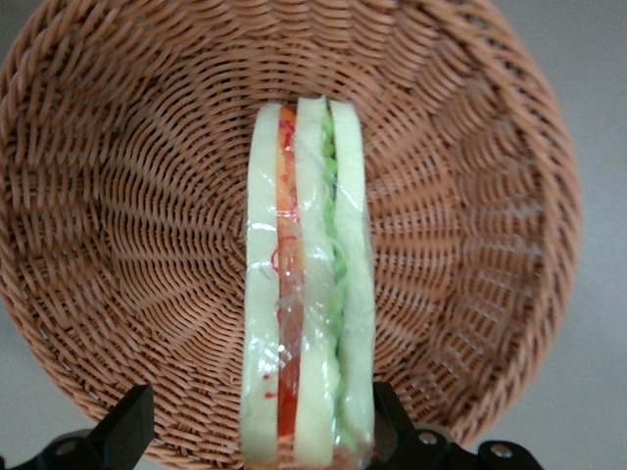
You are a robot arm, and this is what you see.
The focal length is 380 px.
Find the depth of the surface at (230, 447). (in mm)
236
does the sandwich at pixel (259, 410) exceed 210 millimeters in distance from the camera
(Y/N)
N
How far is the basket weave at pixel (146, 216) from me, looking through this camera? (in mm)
229
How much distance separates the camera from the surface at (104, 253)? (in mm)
242
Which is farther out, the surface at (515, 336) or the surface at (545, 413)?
surface at (545, 413)
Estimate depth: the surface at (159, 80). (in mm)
208
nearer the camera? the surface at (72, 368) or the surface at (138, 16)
surface at (138, 16)
